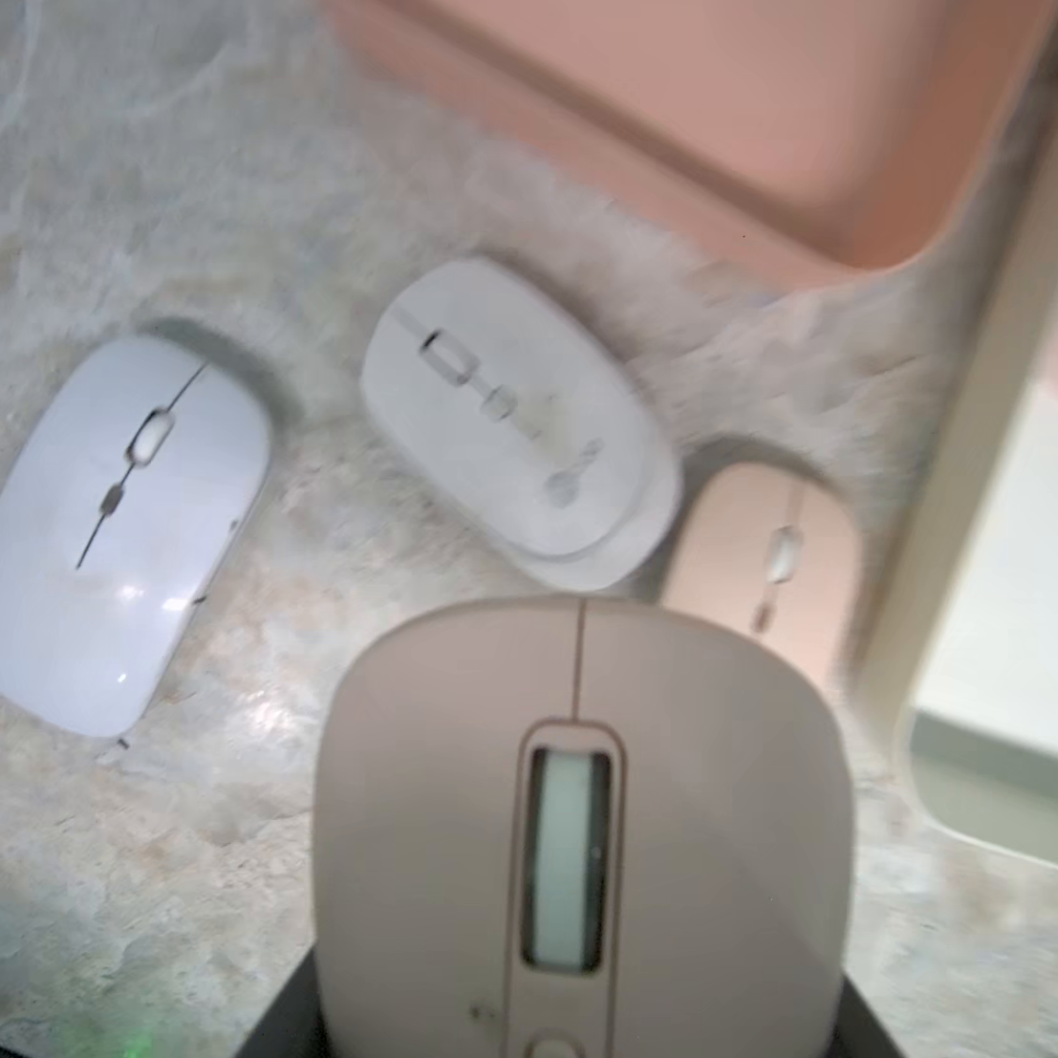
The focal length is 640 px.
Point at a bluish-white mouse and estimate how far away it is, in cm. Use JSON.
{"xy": [136, 478], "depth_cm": 17.5}
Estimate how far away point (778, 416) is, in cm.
20.8
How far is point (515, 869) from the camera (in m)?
0.061
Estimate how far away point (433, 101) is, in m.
0.190
